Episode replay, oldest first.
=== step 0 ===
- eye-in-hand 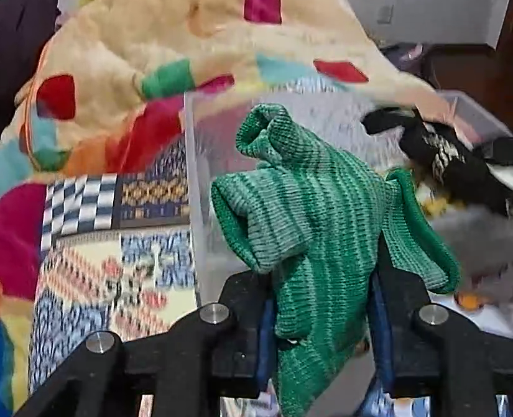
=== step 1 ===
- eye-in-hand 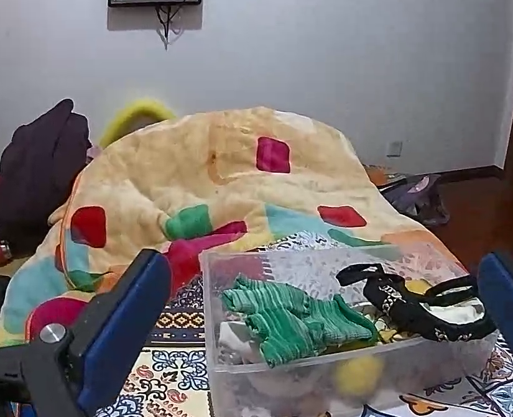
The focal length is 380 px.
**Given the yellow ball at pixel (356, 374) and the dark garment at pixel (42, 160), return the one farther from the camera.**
The dark garment.

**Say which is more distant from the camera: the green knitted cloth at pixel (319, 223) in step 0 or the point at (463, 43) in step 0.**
The point at (463, 43) in step 0.

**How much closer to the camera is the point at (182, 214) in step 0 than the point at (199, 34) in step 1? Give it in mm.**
1215 millimetres.

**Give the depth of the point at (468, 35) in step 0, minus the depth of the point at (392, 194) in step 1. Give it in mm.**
313 millimetres.

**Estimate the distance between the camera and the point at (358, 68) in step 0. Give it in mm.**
656 millimetres.

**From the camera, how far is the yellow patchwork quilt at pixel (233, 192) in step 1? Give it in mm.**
792 millimetres.

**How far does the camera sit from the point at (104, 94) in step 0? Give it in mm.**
616 millimetres.

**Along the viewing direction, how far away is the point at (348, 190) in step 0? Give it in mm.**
105 millimetres.

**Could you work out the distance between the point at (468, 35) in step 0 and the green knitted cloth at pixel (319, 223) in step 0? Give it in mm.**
2442 millimetres.

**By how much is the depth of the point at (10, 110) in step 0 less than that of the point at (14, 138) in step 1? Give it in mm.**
264 millimetres.

